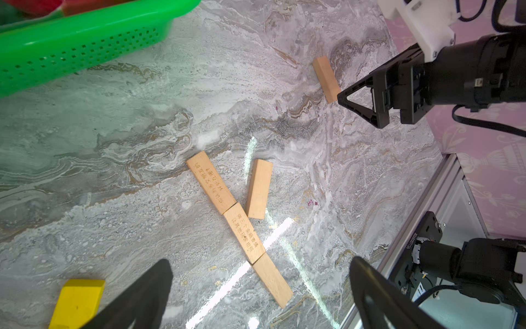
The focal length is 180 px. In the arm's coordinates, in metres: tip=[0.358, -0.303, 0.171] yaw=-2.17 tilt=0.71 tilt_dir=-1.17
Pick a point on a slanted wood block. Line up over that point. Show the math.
Slanted wood block: at (262, 167)
Spot straight below the gripper: (209, 217)
Gap right in the image ≈ 0.067 m
Gap up in the image ≈ 0.061 m
Image right, in the arm's axes = (cos(yaw), sin(yaw)) = (cos(-2.17), sin(-2.17)) = (-0.564, -0.826)
Image up, in the arm's axes = (-sin(yaw), cos(yaw)) = (0.826, -0.564)
Move = gap right × image right + gap up × image up = 0.067 × (-0.564, -0.826) + 0.061 × (0.826, -0.564) = (0.013, -0.090) m
New position = tip + move = (0.358, -0.303) + (0.013, -0.090) = (0.371, -0.393) m
Distance to move = √(0.013² + (-0.090)²) = 0.091 m
Already lined up (within 0.02 m)? 0.091 ≥ 0.02, so no
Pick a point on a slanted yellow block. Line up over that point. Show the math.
Slanted yellow block: at (81, 292)
Spot straight below the gripper: (209, 217)
Gap right in the image ≈ -0.117 m
Gap up in the image ≈ -0.053 m
Image right, in the arm's axes = (cos(yaw), sin(yaw)) = (cos(-2.17), sin(-2.17)) = (-0.564, -0.826)
Image up, in the arm's axes = (-sin(yaw), cos(yaw)) = (0.826, -0.564)
Move = gap right × image right + gap up × image up = -0.117 × (-0.564, -0.826) + (-0.053) × (0.826, -0.564) = (0.022, 0.127) m
New position = tip + move = (0.358, -0.303) + (0.022, 0.127) = (0.380, -0.176) m
Distance to move = √(0.022² + 0.127²) = 0.129 m
Already lined up (within 0.02 m)? 0.129 ≥ 0.02, so no
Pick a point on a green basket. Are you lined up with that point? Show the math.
Green basket: at (48, 49)
Spot straight below the gripper: (209, 217)
Gap right in the image ≈ -0.117 m
Gap up in the image ≈ 0.118 m
Image right, in the arm's axes = (cos(yaw), sin(yaw)) = (cos(-2.17), sin(-2.17)) = (-0.564, -0.826)
Image up, in the arm's axes = (-sin(yaw), cos(yaw)) = (0.826, -0.564)
Move = gap right × image right + gap up × image up = -0.117 × (-0.564, -0.826) + 0.118 × (0.826, -0.564) = (0.163, 0.030) m
New position = tip + move = (0.358, -0.303) + (0.163, 0.030) = (0.521, -0.273) m
Distance to move = √(0.163² + 0.030²) = 0.166 m
Lined up (within 0.02 m)? 0.166 ≥ 0.02, so no
